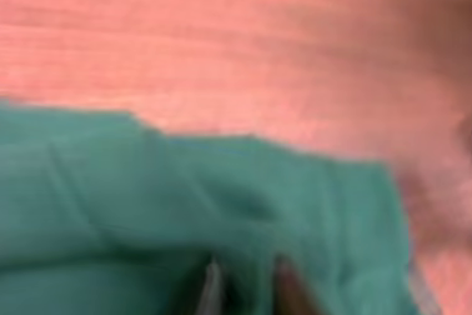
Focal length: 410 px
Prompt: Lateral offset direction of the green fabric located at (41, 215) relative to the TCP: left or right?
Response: Confirmed: left.

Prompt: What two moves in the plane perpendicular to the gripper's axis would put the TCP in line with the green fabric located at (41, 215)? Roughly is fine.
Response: It's 8 cm left and 3 cm down in the gripper's frame.

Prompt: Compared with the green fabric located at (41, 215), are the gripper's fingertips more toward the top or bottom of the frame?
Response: The gripper's fingertips are nearer the bottom of the frame than the green fabric located at (41, 215).

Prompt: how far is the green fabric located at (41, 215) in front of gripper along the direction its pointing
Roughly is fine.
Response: That'd be 6 cm.

